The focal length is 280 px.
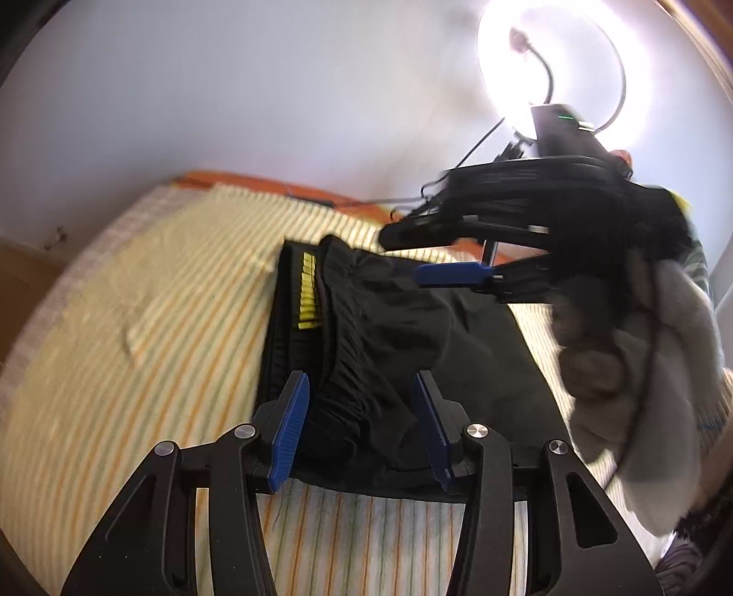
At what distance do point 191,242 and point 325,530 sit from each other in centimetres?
25.9

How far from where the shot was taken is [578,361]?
95 millimetres

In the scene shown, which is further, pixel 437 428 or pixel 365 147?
pixel 365 147

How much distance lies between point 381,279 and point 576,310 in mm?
161

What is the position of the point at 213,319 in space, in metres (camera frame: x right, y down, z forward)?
(-0.106, 0.011, 0.182)

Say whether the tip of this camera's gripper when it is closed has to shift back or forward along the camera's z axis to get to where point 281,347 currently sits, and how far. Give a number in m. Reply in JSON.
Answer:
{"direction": "forward", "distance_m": 0.045}

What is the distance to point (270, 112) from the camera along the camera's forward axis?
1.064 feet

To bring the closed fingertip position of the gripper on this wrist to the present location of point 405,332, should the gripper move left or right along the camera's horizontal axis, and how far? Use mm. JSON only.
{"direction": "right", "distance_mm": 32}

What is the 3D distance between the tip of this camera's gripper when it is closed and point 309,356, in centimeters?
5.0

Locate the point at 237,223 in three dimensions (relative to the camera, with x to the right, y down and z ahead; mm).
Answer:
(-134, -87, 273)

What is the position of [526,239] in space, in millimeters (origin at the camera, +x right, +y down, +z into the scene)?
(74, -29, 108)

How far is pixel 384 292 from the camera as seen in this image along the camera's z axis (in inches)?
8.86

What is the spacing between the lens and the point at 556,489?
0.045 meters

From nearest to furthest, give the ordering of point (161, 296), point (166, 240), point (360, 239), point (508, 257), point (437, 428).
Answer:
point (437, 428) < point (161, 296) < point (166, 240) < point (360, 239) < point (508, 257)

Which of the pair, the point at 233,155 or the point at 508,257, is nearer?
the point at 233,155

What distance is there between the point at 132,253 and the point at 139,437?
0.176m

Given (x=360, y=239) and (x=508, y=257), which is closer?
(x=360, y=239)

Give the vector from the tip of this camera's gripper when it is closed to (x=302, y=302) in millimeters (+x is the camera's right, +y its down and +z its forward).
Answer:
(-41, -36, 62)

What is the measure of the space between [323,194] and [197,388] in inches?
13.64

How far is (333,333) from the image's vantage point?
175mm

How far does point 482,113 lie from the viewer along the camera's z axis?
32.0 centimetres

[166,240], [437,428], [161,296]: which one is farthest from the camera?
[166,240]

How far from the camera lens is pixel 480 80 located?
0.282m

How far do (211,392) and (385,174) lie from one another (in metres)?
0.381

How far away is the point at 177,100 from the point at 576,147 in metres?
0.508

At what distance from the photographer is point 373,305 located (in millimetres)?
215

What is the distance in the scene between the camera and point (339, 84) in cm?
30.1
